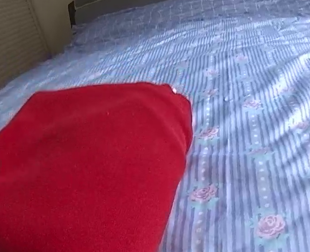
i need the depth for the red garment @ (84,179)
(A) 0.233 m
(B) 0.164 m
B
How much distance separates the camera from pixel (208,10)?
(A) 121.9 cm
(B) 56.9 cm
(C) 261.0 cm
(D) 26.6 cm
A
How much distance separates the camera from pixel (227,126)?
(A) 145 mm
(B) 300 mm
B
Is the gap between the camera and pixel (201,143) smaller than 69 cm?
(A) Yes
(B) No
A
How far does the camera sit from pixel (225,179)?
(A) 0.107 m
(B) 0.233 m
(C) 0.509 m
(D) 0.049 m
B
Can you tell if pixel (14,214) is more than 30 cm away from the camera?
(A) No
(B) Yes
A
